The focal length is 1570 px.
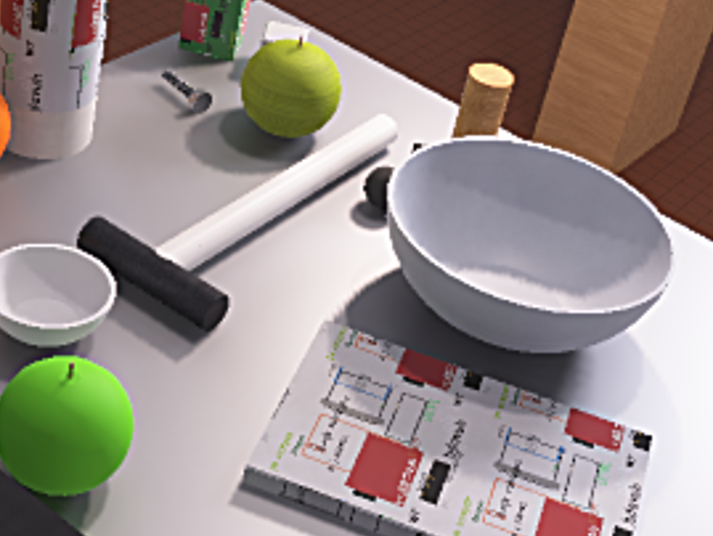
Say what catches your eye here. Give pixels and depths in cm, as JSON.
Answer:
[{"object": "hammer", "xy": [223, 229], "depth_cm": 106.4}, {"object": "bowl", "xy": [526, 242], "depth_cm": 114.2}]

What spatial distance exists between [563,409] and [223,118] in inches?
14.97

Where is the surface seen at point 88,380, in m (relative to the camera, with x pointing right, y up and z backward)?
(-0.145, -0.061, -0.849)

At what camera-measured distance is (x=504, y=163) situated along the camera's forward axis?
114.0 centimetres

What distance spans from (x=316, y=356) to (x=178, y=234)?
13.4 cm

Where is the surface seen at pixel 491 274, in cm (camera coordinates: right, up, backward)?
(9.6, -0.5, -111.8)

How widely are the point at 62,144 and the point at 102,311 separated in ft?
0.703

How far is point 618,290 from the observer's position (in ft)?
3.601

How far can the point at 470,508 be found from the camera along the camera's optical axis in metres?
0.915

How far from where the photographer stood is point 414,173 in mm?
1102

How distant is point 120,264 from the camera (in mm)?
1021

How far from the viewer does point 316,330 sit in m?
1.035

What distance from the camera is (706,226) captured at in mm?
2914

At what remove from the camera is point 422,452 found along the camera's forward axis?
37.15 inches
